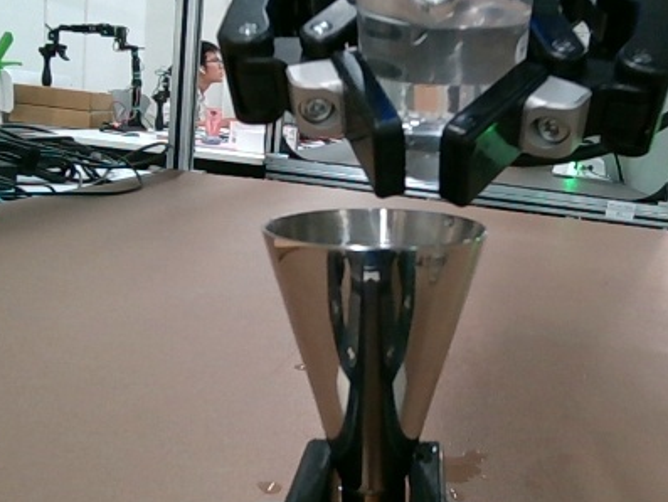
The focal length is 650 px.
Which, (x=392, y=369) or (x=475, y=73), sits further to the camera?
(x=475, y=73)

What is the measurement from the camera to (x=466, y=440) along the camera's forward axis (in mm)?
330

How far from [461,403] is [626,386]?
5.03 inches

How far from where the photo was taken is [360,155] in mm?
209

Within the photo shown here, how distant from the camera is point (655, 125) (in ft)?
0.651

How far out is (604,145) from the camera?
208mm

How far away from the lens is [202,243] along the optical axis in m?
0.735

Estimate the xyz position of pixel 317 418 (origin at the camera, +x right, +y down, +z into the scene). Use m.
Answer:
(-0.008, 0.087, 0.346)

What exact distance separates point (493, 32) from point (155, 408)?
254 mm

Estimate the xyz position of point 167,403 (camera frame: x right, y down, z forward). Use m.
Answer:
(-0.085, 0.079, 0.352)

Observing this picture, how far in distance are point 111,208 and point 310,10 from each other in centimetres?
70.6

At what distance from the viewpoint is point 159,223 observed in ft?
2.696

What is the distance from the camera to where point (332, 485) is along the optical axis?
0.497ft

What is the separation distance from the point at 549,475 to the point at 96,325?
30.8cm

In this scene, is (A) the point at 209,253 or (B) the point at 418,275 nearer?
(B) the point at 418,275

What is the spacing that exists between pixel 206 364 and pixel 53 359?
0.085m

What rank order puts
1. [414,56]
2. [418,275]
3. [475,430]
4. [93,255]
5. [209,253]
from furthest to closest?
[209,253] > [93,255] > [475,430] > [414,56] > [418,275]

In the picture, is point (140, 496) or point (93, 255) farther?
point (93, 255)

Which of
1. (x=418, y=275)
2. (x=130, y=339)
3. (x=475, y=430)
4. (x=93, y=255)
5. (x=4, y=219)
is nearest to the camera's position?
(x=418, y=275)

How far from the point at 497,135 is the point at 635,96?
48 mm

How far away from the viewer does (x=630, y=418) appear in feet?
1.201

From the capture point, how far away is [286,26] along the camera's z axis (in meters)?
0.246

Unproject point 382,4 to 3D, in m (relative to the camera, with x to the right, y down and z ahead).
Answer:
(0.014, -0.072, 0.188)
